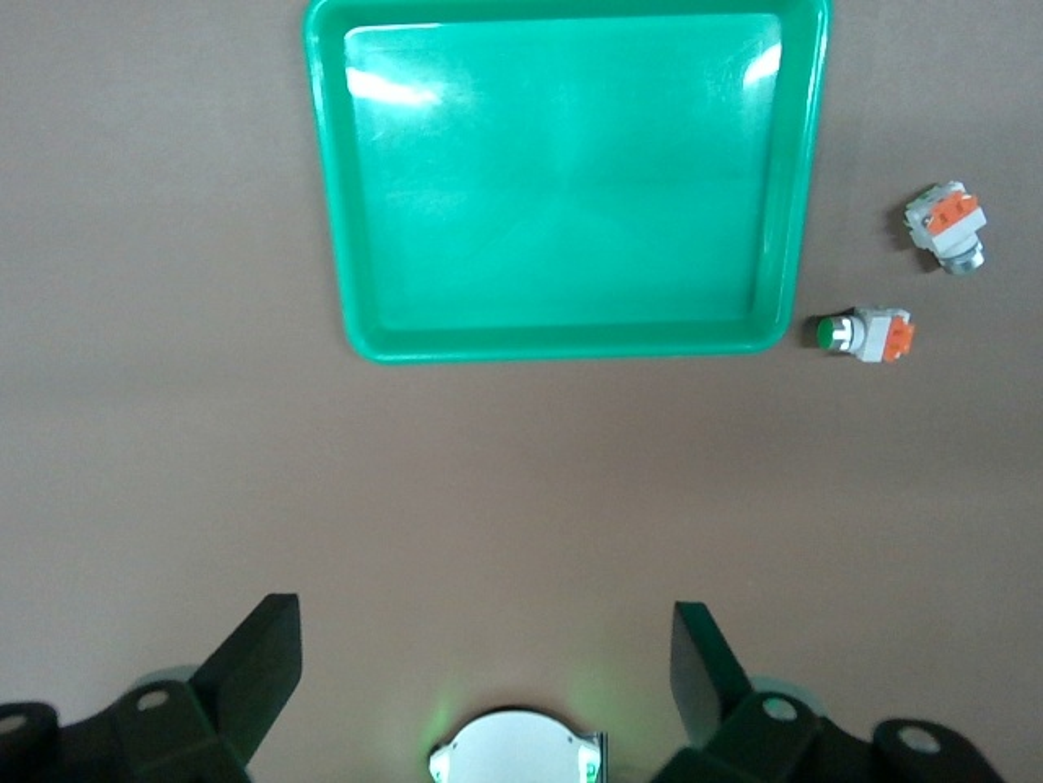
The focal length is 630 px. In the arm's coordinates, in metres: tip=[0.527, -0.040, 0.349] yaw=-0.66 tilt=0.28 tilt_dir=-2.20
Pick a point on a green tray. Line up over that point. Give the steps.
Green tray: at (566, 178)
Going straight down, the gripper lands at: (508, 316)
Offset right in the image ≈ 0.045 m
Offset up in the image ≈ 0.102 m
Image right, in the arm's axes = (cos(yaw), sin(yaw)) = (cos(-0.66), sin(-0.66)) = (0.790, -0.613)
Image up, in the arm's axes = (-sin(yaw), cos(yaw)) = (0.613, 0.790)
Move = offset right × image right + offset up × image up = 0.045 × (0.790, -0.613) + 0.102 × (0.613, 0.790) = (0.098, 0.053) m
Goal = tip + move = (0.527, -0.040) + (0.098, 0.053) = (0.625, 0.013) m
Length of the move = √(0.098² + 0.053²) = 0.111 m
Lined up before the move (within 0.02 m)? 0.111 ≥ 0.02, so no
